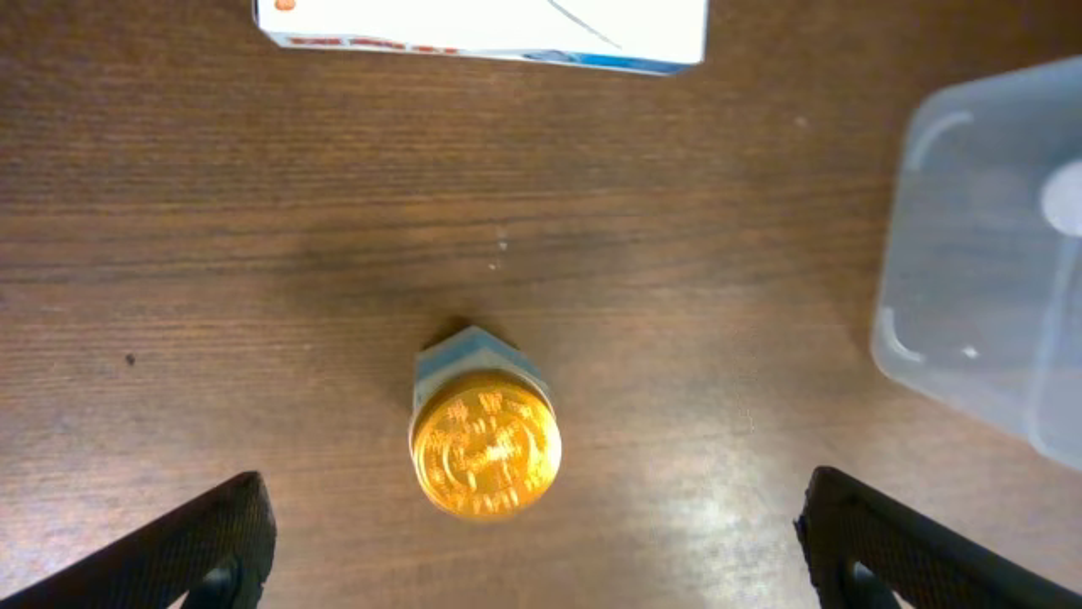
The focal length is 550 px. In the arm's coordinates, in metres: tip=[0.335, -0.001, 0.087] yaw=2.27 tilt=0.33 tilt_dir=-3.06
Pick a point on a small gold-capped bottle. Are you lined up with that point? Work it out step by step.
Small gold-capped bottle: at (486, 449)
Spot straight below the gripper: (503, 401)
Error right in the image: about -0.005 m
Error up in the image: about -0.012 m
Image right, in the arm's axes = (cos(yaw), sin(yaw)) = (cos(2.27), sin(2.27)) = (-0.644, 0.765)
Image up, in the arm's axes = (-sin(yaw), cos(yaw)) = (-0.765, -0.644)
Move = error right * image right + error up * image up = -0.005 * (-0.644, 0.765) + (-0.012) * (-0.765, -0.644) = (0.012, 0.004) m
Target = tip + move = (0.335, -0.001) + (0.012, 0.004) = (0.347, 0.003) m
Distance to move = sqrt(0.012^2 + 0.004^2) = 0.013 m
Lined up (within 0.02 m)? 0.013 < 0.02, so yes
